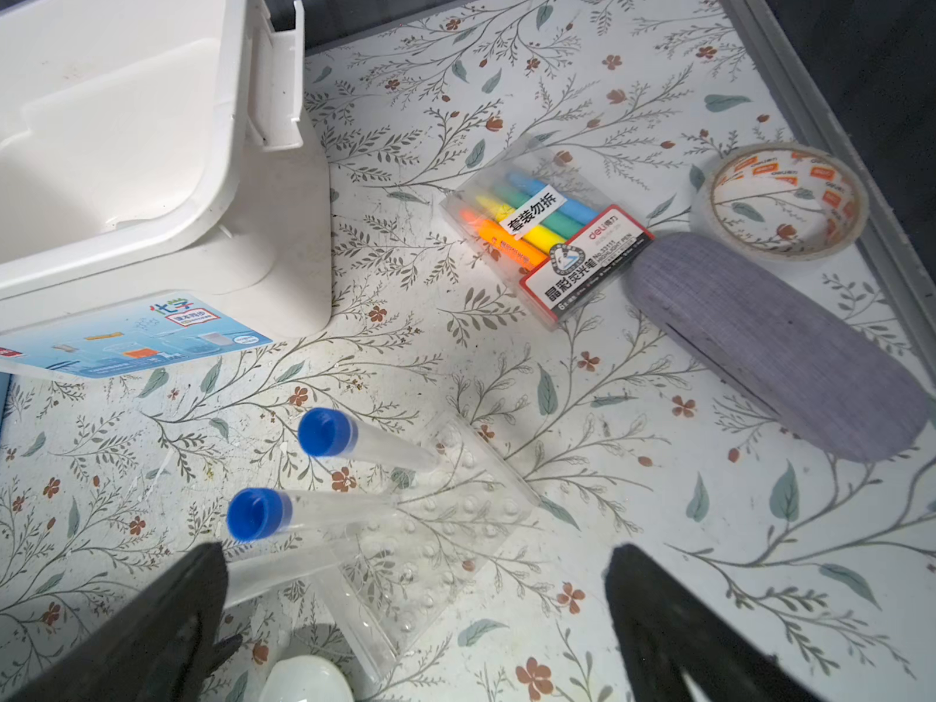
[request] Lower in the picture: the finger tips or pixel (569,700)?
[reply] Pixel (569,700)
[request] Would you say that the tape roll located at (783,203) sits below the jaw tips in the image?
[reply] No
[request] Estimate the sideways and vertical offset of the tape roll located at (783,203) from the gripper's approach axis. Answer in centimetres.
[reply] Right: 27cm, up: 4cm
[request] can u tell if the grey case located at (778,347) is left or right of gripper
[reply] Right
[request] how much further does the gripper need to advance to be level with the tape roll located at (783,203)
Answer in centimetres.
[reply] 23cm
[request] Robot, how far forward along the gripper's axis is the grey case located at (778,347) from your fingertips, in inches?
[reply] 5in
